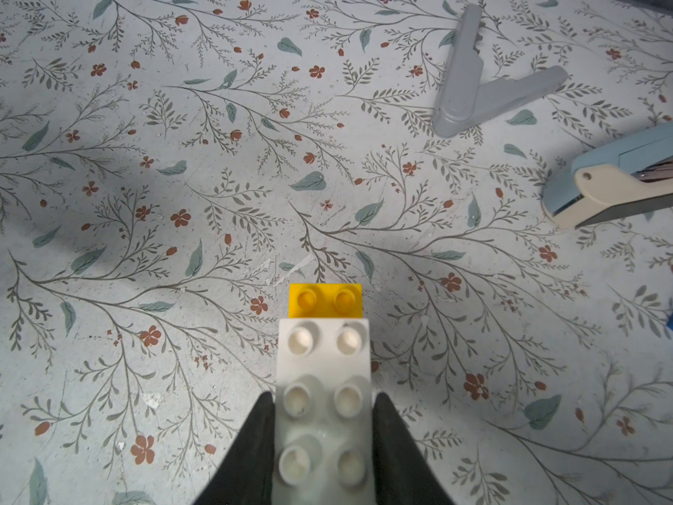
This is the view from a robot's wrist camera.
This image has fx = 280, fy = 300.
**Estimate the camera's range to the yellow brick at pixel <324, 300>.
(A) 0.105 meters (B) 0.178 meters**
(A)

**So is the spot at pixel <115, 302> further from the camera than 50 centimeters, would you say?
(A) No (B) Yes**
(A)

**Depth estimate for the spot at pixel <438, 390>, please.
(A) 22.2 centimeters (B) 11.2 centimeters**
(A)

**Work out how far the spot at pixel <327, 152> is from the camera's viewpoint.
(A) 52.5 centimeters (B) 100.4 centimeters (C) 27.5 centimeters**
(C)

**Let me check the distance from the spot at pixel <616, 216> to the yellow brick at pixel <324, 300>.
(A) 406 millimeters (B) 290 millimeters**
(B)

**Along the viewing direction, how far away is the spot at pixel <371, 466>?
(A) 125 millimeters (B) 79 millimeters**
(B)

